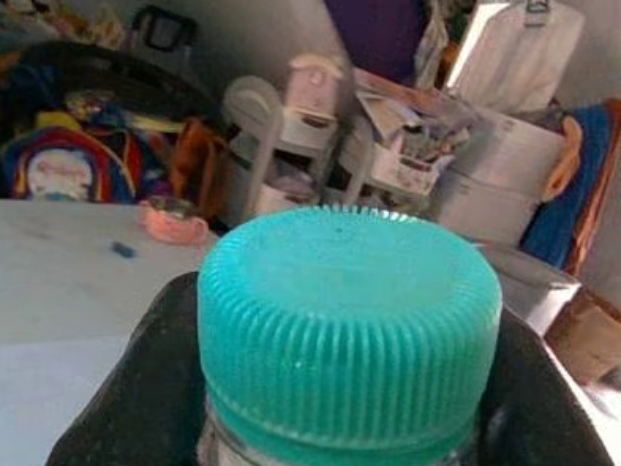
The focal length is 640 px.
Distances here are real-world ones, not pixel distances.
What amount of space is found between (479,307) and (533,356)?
0.040ft

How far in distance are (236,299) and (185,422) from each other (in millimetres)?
13

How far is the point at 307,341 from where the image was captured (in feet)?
0.20

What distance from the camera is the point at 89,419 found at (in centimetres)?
6.1

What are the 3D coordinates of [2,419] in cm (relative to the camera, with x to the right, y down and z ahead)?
(-15.1, 9.1, 30.0)

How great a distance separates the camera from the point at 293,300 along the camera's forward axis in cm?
6.4

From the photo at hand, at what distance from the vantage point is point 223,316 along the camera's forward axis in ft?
0.21

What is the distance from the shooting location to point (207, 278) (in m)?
0.07

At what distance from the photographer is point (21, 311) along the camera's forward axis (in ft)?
2.87

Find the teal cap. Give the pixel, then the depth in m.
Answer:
[348, 327], 0.060 m

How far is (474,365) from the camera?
65 millimetres

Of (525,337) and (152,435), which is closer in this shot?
(152,435)

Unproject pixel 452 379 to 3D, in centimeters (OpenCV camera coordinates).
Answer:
(1.4, 1.4, 6.3)

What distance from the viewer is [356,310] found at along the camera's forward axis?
6.3cm

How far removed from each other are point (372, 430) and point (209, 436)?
1.6cm

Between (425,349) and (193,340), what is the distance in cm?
2.6
